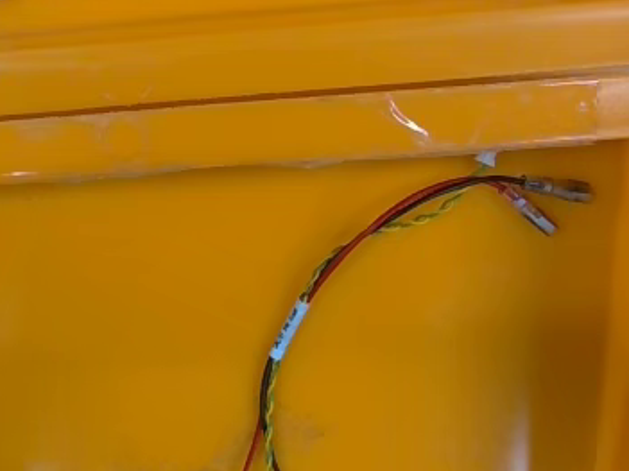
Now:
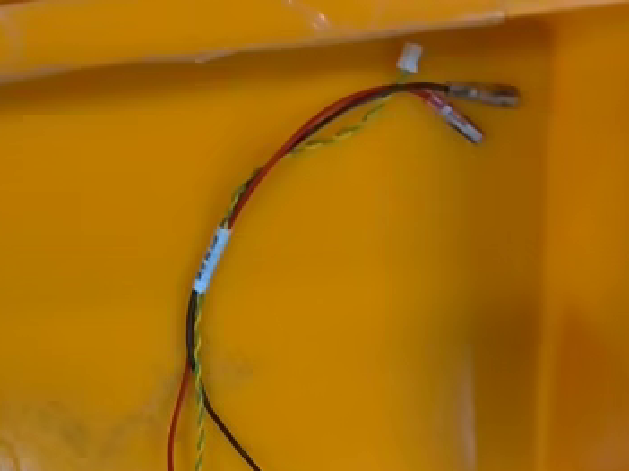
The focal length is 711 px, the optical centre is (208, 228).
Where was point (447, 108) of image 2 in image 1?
[521, 200]
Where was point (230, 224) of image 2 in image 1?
[309, 298]
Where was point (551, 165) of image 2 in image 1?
[618, 257]
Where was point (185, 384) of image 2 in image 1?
[255, 444]
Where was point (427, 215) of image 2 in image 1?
[496, 298]
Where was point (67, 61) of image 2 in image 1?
[190, 163]
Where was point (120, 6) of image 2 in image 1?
[243, 116]
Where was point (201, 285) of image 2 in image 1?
[278, 353]
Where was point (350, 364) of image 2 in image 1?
[414, 434]
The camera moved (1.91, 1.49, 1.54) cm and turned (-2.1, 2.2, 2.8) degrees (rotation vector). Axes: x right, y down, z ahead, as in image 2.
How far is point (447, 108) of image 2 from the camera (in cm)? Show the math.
Same point in image 1: (521, 200)
Lens distortion: small
Corrected for the turn = (521, 200) rotated by (2.1, -2.2, -2.8) degrees = (487, 160)
Disparity in y = 160 − 108 = 52 px
Pixels from centre = 160 − 228 = -68 px
Depth = (focal length × move down − pixels from centre × move ahead) / disparity = (711 × 1.49 − (-68) × 1.54) / 52 = (1059.39 − (-104.72)) / 52 = 1164.11 / 52 = 22.4 cm
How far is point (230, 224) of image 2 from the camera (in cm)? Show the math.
Same point in image 1: (309, 298)
Lens distortion: small
Corrected for the turn = (309, 298) rotated by (2.1, -2.2, -2.8) degrees = (284, 267)
Disparity in x = 284 − 230 = 54 px
Pixels from centre = 284 − 208 = 76 px
Depth = (focal length × move right − pixels from centre × move ahead) / disparity = (711 × 1.91 − 76 × 1.54) / 54 = (1358.01 − 117.04) / 54 = 1240.97 / 54 = 23.0 cm
